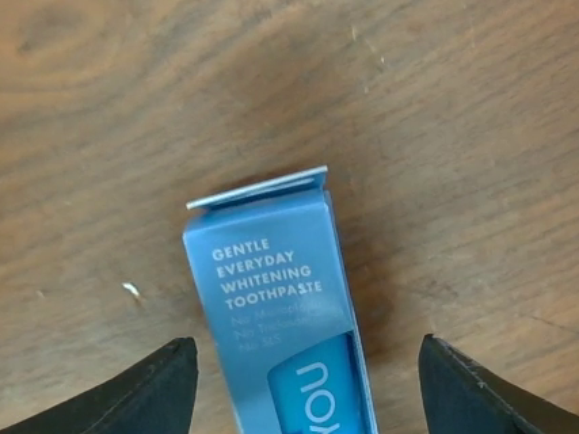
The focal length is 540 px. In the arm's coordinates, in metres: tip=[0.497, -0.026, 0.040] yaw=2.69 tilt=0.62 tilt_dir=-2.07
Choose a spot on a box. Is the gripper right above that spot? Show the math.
Box: pixel (263, 248)
Spot straight below the gripper: (306, 349)
Gap right in the image ≈ -0.010 m
Gap up in the image ≈ 0.031 m
Image right, in the arm's axes = (cos(yaw), sin(yaw)) = (cos(2.69), sin(2.69)) = (-0.900, 0.436)
Image up, in the arm's axes = (-sin(yaw), cos(yaw)) = (-0.436, -0.900)
Move = gap right × image right + gap up × image up = -0.010 × (-0.900, 0.436) + 0.031 × (-0.436, -0.900) = (-0.005, -0.032) m
Target = tip + move = (0.497, -0.026) + (-0.005, -0.032) = (0.492, -0.058) m
Length of the move = √((-0.005)² + (-0.032)²) = 0.032 m
Lined up (within 0.02 m)? 0.032 ≥ 0.02, so no
